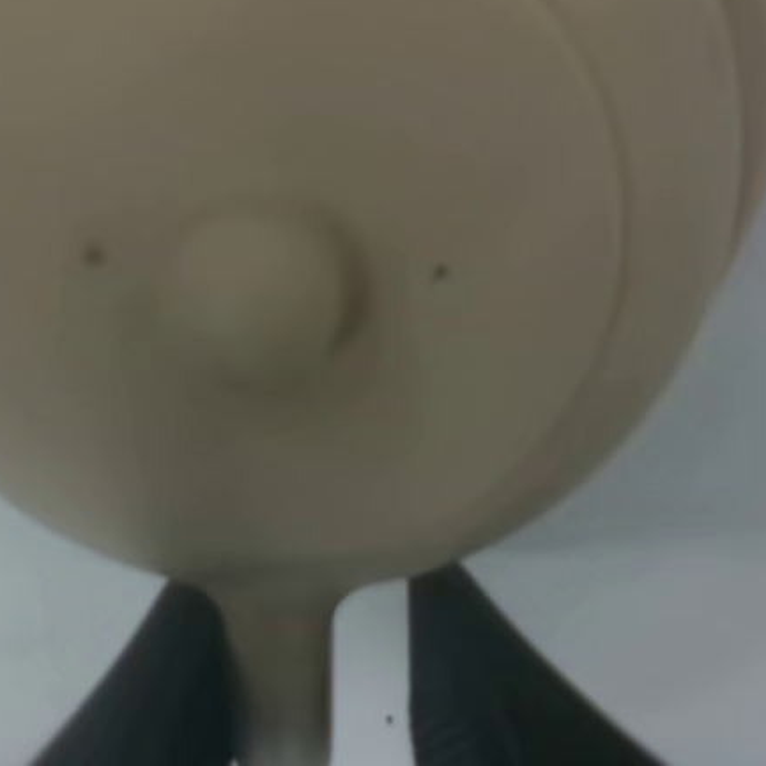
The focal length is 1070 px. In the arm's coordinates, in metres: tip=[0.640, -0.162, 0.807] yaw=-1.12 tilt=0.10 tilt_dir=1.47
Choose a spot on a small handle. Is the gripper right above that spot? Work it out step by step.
Small handle: at (282, 687)
Spot straight below the gripper: (289, 611)
Offset right in the picture ≈ 0.000 m
Offset up in the picture ≈ -0.001 m
Picture right, in the arm's axes = (cos(yaw), sin(yaw)) = (cos(-1.12), sin(-1.12)) = (0.436, -0.900)
Picture up, in the arm's axes = (-sin(yaw), cos(yaw)) = (0.900, 0.436)
Move = offset right × picture right + offset up × picture up = 0.000 × (0.436, -0.900) + (-0.001) × (0.900, 0.436) = (-0.001, 0.000) m
Target = tip + move = (0.640, -0.162) + (-0.001, 0.000) = (0.639, -0.162) m
Length of the move = √((-0.001)² + 0.000²) = 0.001 m
Lined up (within 0.02 m)? 0.001 < 0.02, so yes
